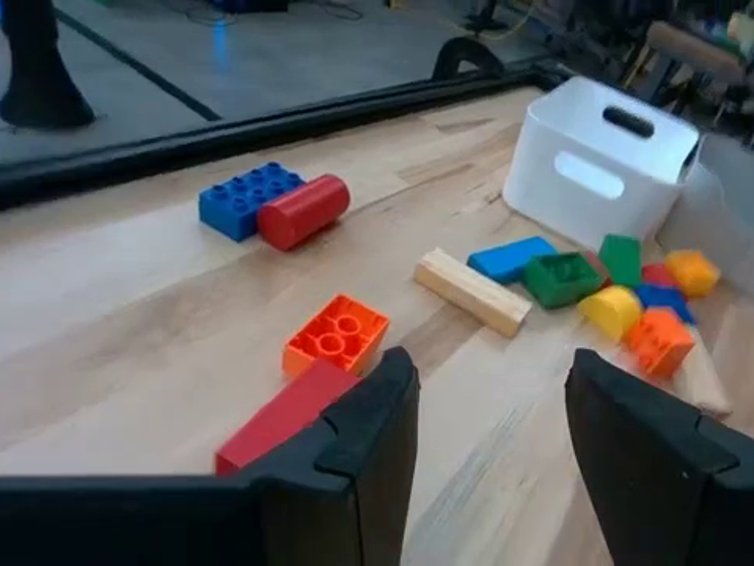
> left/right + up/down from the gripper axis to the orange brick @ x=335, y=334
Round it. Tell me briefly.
It's 6 centimeters to the left and 5 centimeters down.
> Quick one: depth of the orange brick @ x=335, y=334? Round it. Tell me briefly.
25 centimeters or so.
